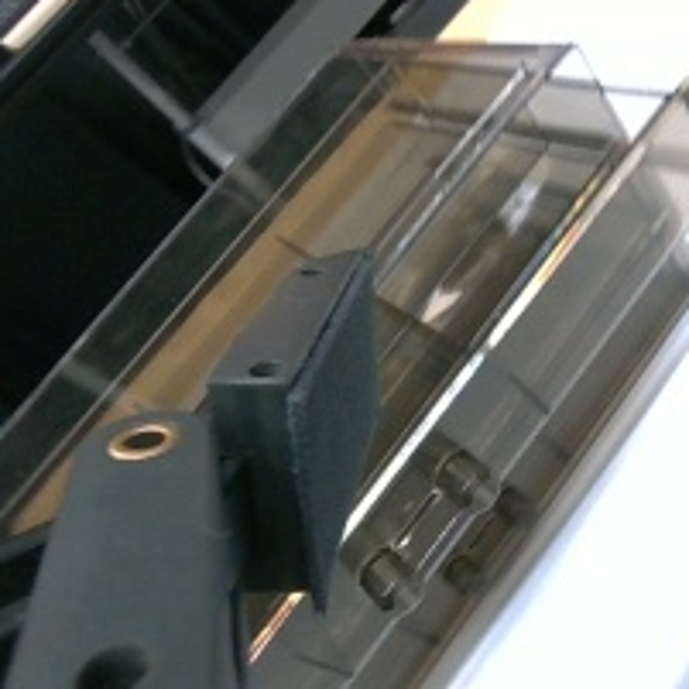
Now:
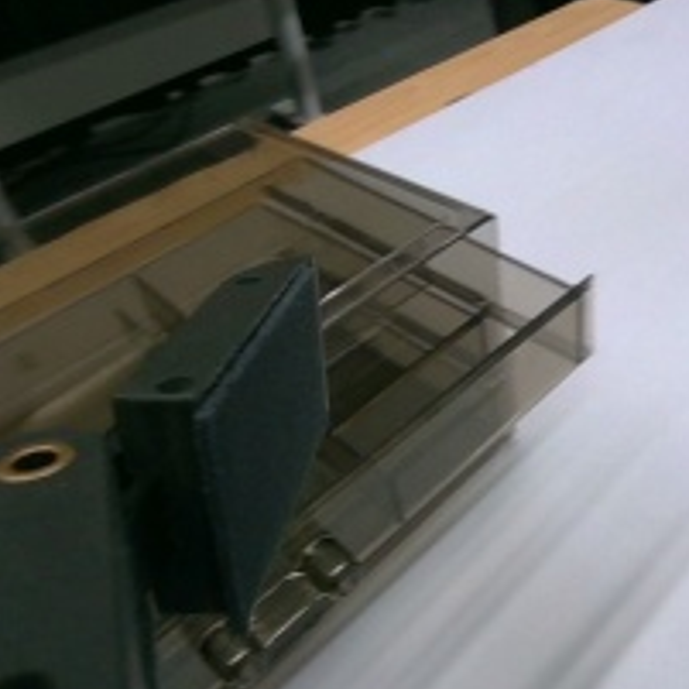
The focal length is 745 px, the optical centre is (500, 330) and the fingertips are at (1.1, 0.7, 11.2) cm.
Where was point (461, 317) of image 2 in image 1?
[590, 166]
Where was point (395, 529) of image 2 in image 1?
[546, 419]
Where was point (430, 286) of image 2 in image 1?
[550, 144]
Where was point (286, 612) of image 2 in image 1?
[435, 532]
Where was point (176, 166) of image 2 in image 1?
[297, 114]
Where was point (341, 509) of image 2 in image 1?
[463, 415]
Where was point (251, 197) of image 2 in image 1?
[379, 118]
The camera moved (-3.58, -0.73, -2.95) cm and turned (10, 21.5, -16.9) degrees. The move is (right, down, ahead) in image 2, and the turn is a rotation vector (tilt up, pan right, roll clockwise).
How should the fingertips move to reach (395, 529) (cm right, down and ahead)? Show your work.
Match in image 1: (546, 419)
Lens distortion: small
Corrected for the turn = (546, 419) rotated by (-10, -21.5, 16.9) degrees = (206, 530)
Disparity in x = 206 − 395 = -189 px
Pixels from centre = 206 − 500 = -294 px
Depth = (focal length × move right − pixels from centre × move ahead) / disparity = (745 × (-3.58) − (-294) × (-2.95)) / (-189) = (-2667.1 − 867.3) / (-189) = -3534.4 / (-189) = 18.7 cm
Right of the camera = (x − centre x) × depth / focal length = (395 − 500) × 18.7 / 745 = -2.6 cm
Down from the camera = (y − centre y) × depth / focal length = (529 − 330) × 18.7 / 745 = 5.0 cm
Offset = (right, down, depth) − fingertips = (-2.6, 5.0, 18.7) − (1.1, 0.7, 11.2) = (-3.7, 4.3, 7.5) cm
Between the fingers? no
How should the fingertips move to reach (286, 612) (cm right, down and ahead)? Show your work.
Match in image 1: (435, 532)
Lens distortion: small
Corrected for the turn = (435, 532) rotated by (-10, -21.5, 16.9) degrees = (23, 637)
Disparity in x = 23 − 286 = -263 px
Pixels from centre = 23 − 500 = -477 px
Depth = (focal length × move right − pixels from centre × move ahead) / disparity = (745 × (-3.58) − (-477) × (-2.95)) / (-263) = (-2667.1 − 1407.15) / (-263) = -4074.25 / (-263) = 15.5 cm
Right of the camera = (x − centre x) × depth / focal length = (286 − 500) × 15.5 / 745 = -4.5 cm
Down from the camera = (y − centre y) × depth / focal length = (612 − 330) × 15.5 / 745 = 5.9 cm
Offset = (right, down, depth) − fingertips = (-4.5, 5.9, 15.5) − (1.1, 0.7, 11.2) = (-5.6, 5.2, 4.3) cm
Between the fingers? no
